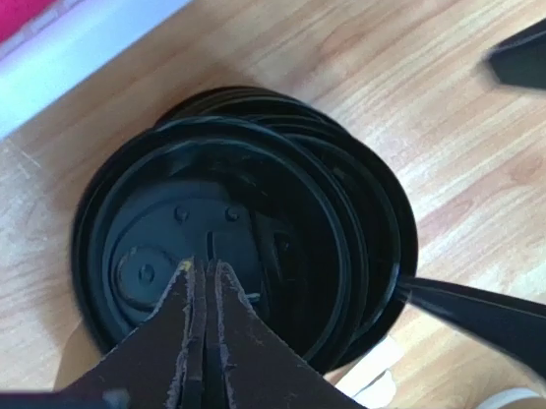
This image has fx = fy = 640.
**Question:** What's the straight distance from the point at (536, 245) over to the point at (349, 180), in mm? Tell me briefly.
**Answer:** Looks like 166 millimetres.

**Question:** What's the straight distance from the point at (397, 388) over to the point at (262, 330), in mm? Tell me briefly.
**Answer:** Looks like 258 millimetres.

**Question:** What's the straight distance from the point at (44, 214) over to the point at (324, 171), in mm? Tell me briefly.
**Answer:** Looks like 125 millimetres.

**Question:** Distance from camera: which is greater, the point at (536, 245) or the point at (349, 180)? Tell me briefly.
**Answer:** The point at (536, 245).

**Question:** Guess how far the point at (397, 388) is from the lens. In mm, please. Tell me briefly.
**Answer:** About 339 millimetres from the camera.

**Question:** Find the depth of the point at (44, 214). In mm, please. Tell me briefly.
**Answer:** Depth: 261 millimetres.

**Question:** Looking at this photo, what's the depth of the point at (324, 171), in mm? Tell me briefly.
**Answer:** Somewhere near 207 millimetres.

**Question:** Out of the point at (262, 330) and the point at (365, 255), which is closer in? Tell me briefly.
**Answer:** The point at (262, 330) is the nearer one.

